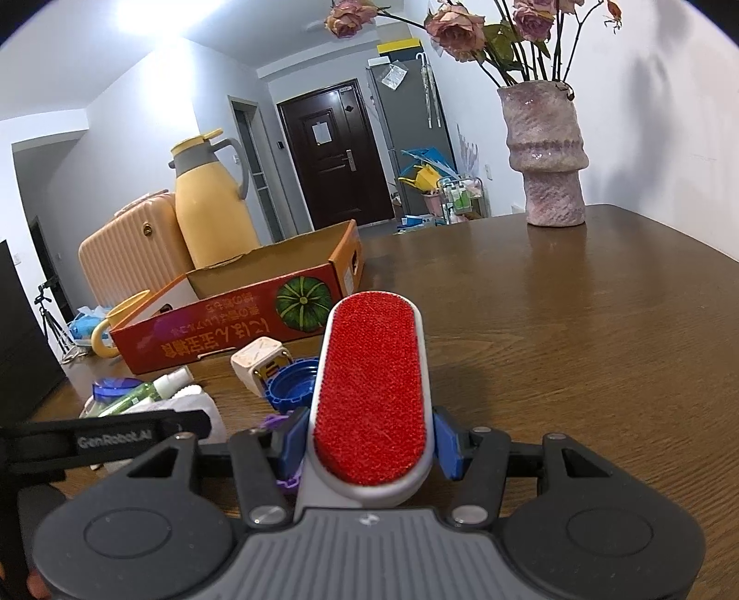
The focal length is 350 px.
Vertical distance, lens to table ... 15.2 cm
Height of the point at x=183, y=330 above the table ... 4.4 cm
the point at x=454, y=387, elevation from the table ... 0.0 cm
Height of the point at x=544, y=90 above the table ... 22.0 cm
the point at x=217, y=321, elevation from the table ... 4.3 cm
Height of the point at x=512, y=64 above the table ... 26.7 cm
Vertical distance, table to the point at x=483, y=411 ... 0.0 cm
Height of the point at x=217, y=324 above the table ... 4.0 cm
